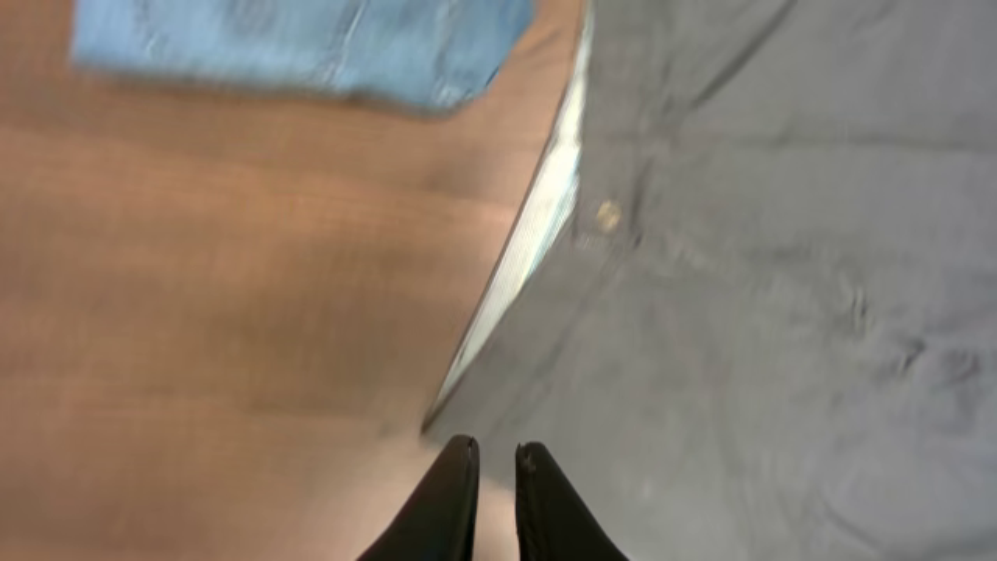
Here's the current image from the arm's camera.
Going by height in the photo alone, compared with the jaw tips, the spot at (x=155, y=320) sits higher.
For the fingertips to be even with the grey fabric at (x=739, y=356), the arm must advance 227 mm.
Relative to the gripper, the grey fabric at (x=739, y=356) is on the right.
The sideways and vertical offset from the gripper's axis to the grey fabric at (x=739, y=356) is 169 mm right and 132 mm down.
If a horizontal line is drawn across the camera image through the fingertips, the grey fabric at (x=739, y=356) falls above it.
